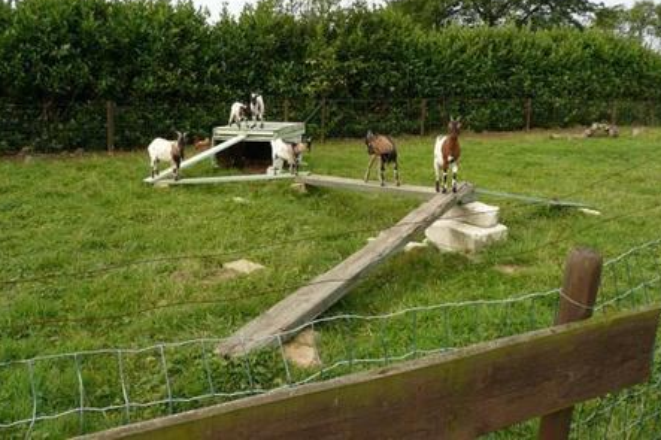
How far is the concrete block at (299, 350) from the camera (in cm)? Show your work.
Endpoints: (306, 329), (306, 368)
Physical size ≈ 27.4 cm
Size in the image = 368 - 329 = 39 px
Focal length ≈ 570 px
Depth = focal length × physical size / size in the image = 570 × 27.4 / 39 = 400.5 cm
